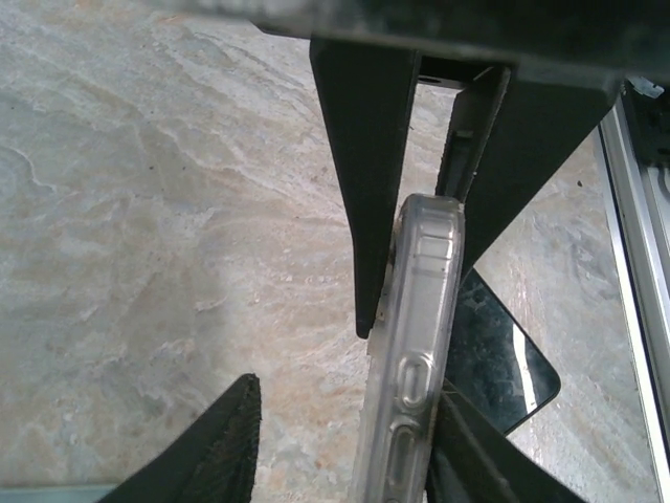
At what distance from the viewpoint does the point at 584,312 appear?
31.3 cm

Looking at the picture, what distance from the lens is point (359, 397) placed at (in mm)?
292

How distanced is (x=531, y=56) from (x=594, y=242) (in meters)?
0.320

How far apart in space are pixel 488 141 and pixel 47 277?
0.357 meters

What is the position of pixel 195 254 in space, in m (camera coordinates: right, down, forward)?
(-0.112, 0.000, 0.331)

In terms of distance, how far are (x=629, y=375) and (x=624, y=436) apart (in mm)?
43

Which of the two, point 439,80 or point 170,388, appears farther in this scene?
point 170,388

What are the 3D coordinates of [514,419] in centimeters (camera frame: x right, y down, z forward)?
(12.4, 11.4, 27.9)

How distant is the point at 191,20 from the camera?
1.388 feet

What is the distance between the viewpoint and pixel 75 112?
0.382 m

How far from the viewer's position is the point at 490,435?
0.064 metres

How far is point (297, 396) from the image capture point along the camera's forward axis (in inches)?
11.50

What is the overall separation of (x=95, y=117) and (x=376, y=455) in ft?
1.353

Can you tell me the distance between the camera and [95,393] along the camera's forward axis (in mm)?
293

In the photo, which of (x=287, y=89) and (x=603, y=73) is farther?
(x=287, y=89)

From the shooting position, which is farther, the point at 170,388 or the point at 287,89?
the point at 287,89

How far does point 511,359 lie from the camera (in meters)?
0.293

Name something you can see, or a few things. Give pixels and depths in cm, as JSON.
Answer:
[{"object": "case", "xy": [414, 356], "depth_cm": 8.0}, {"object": "phone", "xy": [494, 362], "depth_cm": 29.2}]
